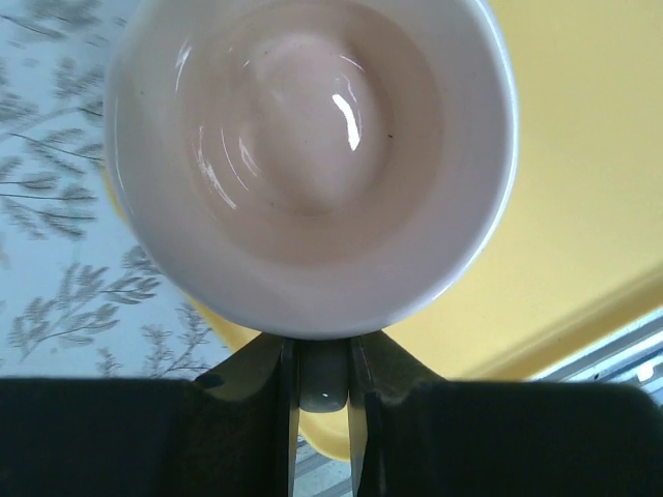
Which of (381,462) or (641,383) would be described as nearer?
(381,462)

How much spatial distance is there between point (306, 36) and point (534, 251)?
0.156 m

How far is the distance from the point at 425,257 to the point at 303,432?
0.165m

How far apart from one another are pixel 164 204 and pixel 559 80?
0.596 ft

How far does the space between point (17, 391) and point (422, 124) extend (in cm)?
11.1

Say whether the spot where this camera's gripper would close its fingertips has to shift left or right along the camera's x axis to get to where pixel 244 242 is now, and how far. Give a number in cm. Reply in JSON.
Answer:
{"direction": "left", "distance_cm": 2.1}

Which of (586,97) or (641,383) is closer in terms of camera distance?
(586,97)

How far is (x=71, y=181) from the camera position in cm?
18.4

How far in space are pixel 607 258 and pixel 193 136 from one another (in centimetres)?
21.6

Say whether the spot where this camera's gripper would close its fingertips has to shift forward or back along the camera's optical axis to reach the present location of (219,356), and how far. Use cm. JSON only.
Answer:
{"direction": "forward", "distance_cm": 7.0}

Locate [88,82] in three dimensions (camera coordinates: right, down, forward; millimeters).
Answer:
(-106, -74, 172)

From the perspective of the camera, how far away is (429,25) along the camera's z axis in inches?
3.82

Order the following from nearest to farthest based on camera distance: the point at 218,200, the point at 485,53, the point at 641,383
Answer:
the point at 485,53, the point at 218,200, the point at 641,383

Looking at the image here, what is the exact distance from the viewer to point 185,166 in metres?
0.108

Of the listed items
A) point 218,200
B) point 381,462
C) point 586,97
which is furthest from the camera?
point 586,97

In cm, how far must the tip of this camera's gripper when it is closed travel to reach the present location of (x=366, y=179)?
4.8

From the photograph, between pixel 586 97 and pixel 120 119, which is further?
pixel 586 97

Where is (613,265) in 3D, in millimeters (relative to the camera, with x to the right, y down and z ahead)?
(152, 6, 216)

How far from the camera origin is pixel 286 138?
135 mm

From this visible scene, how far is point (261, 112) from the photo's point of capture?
13.2cm

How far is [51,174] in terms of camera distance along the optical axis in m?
0.183

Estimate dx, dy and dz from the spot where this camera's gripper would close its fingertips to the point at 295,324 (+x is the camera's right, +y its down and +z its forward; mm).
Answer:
(-6, -1, -50)

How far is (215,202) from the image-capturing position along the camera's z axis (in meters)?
0.116

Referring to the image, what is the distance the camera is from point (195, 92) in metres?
0.110

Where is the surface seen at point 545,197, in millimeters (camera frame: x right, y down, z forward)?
(106, -29, 201)

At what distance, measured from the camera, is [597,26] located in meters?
0.177

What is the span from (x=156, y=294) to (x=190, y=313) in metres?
0.019
